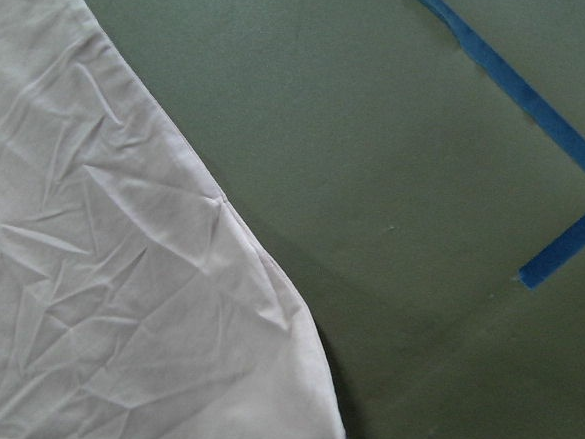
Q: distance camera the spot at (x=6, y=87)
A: Roughly 26.1 cm
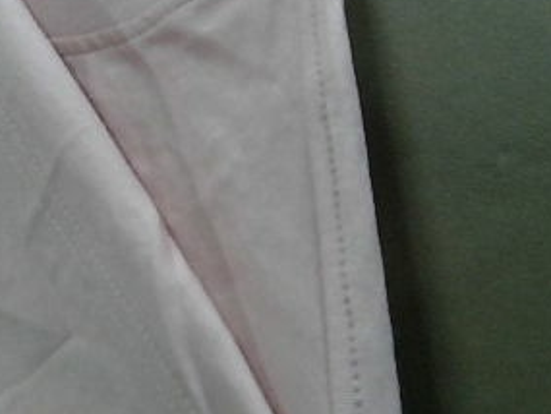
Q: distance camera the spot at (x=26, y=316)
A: Roughly 22.0 cm
